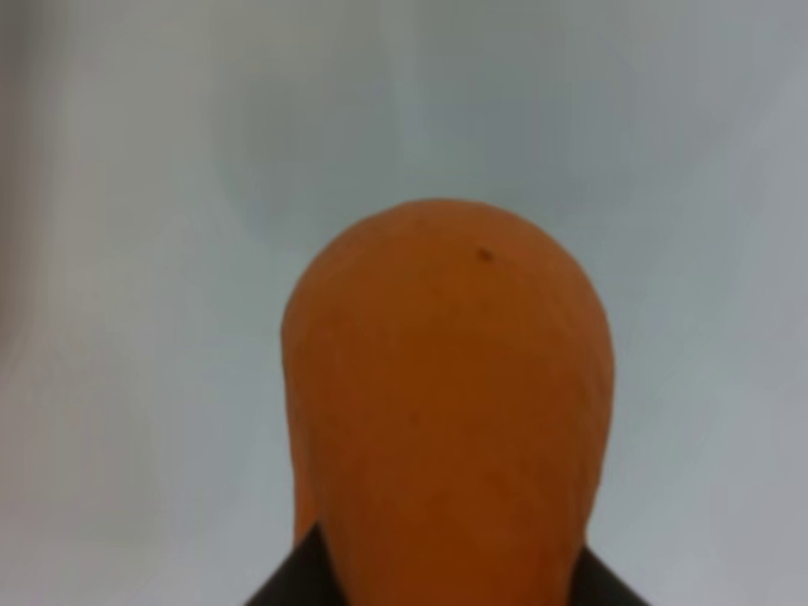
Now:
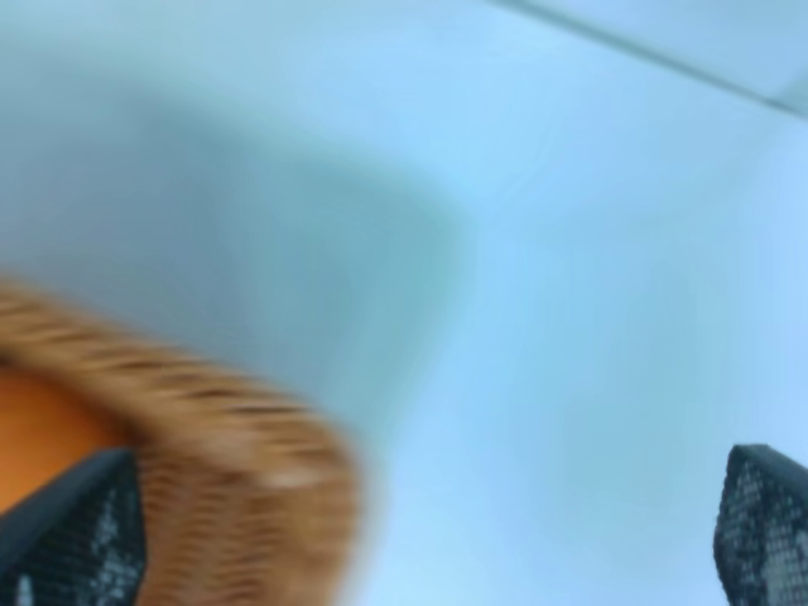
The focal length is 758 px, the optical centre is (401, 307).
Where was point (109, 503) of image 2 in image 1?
on the gripper
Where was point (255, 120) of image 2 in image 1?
out of view
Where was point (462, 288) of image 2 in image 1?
out of view
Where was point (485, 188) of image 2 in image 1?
out of view
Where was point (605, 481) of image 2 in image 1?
[289, 154]
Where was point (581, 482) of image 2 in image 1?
[264, 162]
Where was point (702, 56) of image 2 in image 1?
out of view
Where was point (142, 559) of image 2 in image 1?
on the gripper
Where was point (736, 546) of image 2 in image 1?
on the gripper
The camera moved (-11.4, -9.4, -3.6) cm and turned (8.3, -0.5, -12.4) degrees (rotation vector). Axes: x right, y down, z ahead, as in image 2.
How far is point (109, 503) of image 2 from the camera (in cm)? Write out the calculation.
Same point in image 1: it moves with the camera, so can't triangulate
Depth ≈ 10.7 cm
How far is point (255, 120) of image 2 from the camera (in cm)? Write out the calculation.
Same point in image 1: out of view, so can't triangulate
Depth ≈ 32.6 cm
